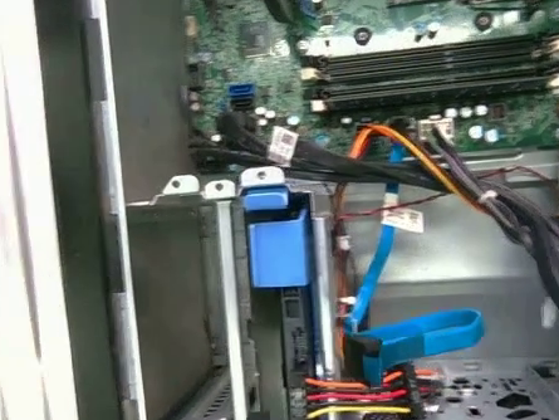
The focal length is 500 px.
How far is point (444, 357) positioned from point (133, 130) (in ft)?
0.834

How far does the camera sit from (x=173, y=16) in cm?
33.7

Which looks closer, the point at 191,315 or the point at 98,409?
the point at 98,409

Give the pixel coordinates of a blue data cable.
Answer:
[416,333]

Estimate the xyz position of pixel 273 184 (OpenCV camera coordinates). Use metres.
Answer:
(-0.002, -0.010, 0.200)

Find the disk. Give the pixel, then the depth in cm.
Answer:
(274,250), 20.1 cm

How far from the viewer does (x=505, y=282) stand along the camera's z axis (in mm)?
334

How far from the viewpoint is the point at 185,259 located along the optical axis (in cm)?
32.6

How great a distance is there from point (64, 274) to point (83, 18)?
10.1 centimetres

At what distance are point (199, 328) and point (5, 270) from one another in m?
0.185

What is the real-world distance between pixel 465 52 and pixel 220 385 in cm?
25.8

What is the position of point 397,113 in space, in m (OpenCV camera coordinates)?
(0.076, -0.061, 0.324)

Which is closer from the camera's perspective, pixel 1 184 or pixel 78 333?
pixel 78 333

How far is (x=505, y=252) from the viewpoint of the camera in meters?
0.334

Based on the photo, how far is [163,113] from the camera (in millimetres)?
299

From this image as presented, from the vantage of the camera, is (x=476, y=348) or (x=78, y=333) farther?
(x=476, y=348)

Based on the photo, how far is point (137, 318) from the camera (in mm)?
247

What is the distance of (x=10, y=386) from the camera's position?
0.407 meters

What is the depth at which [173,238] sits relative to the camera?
310 millimetres
